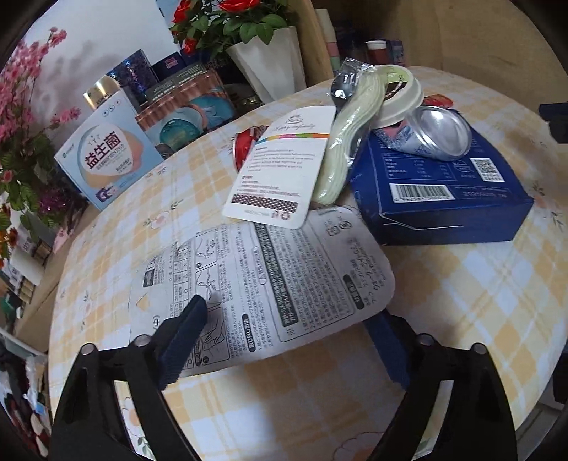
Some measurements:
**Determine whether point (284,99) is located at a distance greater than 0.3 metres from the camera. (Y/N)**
Y.

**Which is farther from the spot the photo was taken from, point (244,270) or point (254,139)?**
Point (254,139).

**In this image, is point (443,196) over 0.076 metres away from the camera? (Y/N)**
Y.

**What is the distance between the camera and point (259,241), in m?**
Approximately 0.139 metres.

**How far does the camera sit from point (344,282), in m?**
Approximately 0.103 metres.

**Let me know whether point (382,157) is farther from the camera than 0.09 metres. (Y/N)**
Y.

